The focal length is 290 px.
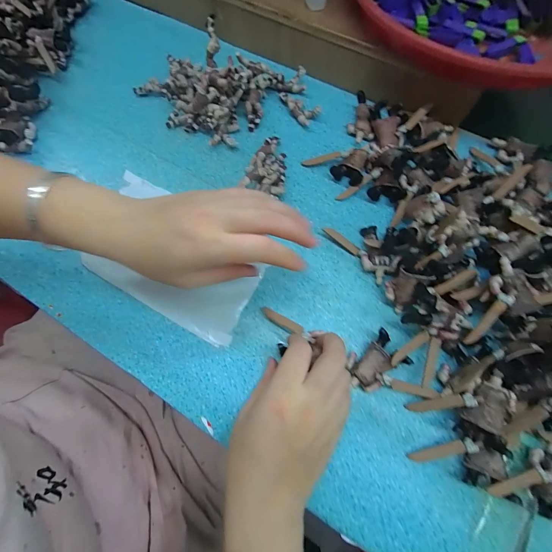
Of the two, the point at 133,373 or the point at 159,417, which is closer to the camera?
the point at 133,373

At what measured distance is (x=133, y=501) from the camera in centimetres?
32.0

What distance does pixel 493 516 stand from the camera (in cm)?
22.6

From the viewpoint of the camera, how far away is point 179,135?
36.1cm

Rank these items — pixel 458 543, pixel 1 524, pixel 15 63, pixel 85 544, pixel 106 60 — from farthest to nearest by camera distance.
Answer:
pixel 106 60 > pixel 15 63 > pixel 85 544 > pixel 458 543 > pixel 1 524

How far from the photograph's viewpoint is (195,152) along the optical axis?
35.4 cm

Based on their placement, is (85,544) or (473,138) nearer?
(85,544)

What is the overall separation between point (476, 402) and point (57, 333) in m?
0.526

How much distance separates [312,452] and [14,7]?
0.626 m

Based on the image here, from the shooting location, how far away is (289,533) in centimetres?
18.0

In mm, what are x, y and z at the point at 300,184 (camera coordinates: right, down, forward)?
(29, -109, 339)

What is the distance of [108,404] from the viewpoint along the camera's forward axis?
0.362 metres

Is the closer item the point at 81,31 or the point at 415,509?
the point at 415,509

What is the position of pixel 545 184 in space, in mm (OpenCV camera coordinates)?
(289, -98, 306)

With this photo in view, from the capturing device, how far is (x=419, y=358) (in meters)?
0.270

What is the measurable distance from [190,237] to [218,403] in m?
0.159

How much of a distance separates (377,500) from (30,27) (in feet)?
2.225

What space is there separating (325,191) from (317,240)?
62mm

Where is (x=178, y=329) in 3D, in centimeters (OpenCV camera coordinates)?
(-9.7, 5.3, 28.6)

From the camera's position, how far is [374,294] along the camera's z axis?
11.45 inches

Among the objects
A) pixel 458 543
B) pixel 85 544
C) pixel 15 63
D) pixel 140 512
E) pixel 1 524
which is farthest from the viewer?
pixel 15 63

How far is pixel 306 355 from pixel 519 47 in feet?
1.269

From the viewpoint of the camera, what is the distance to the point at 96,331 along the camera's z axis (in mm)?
287
